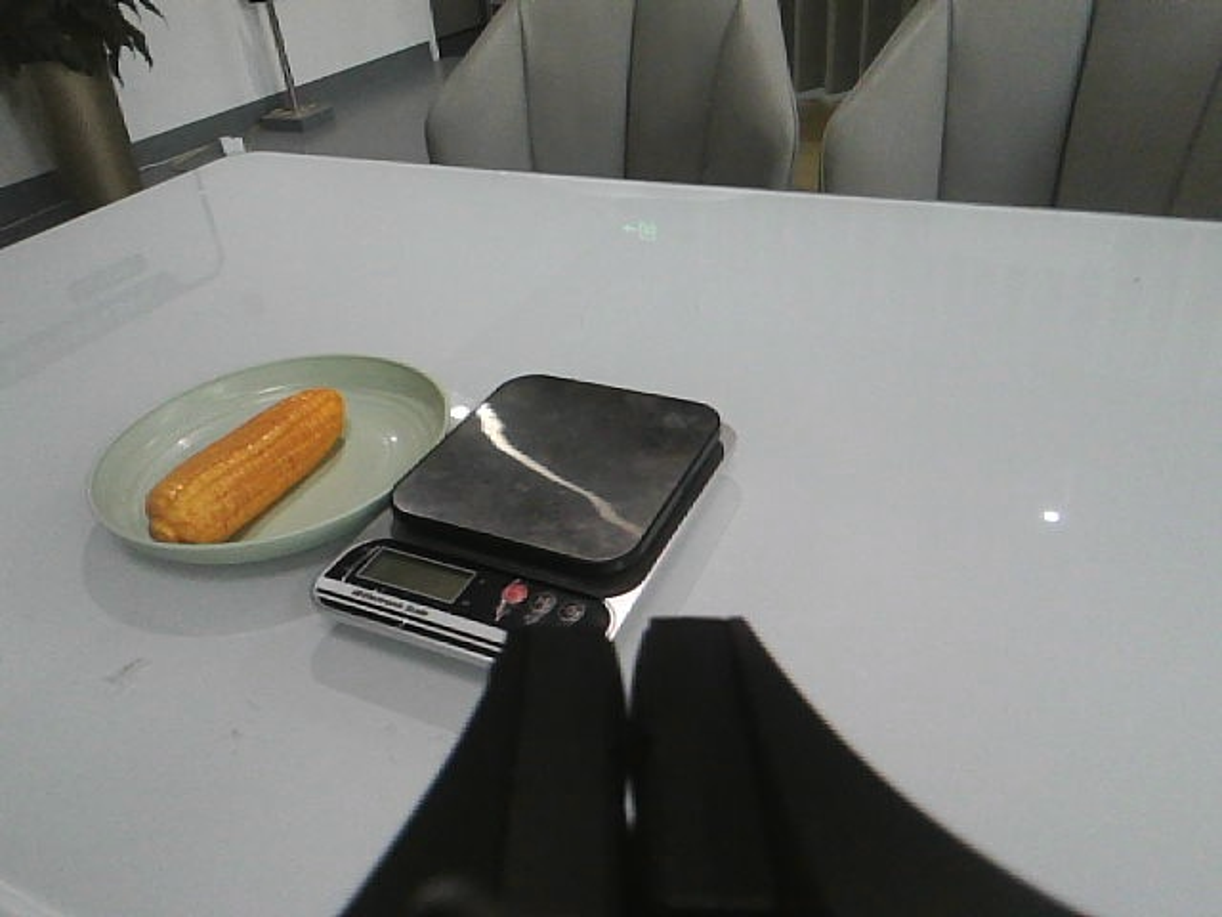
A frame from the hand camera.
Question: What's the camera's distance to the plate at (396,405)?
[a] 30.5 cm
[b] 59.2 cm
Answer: [b]

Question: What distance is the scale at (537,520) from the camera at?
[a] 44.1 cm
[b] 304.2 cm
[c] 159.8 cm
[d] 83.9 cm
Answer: [a]

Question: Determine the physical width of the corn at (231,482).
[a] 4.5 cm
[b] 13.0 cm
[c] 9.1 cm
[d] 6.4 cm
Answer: [a]

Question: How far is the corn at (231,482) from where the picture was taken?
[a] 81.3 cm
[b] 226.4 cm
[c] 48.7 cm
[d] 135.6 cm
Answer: [c]

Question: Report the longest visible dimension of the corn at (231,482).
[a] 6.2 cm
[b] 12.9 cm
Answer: [b]

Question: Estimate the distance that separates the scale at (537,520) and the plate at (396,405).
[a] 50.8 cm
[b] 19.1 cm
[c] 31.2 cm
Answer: [b]

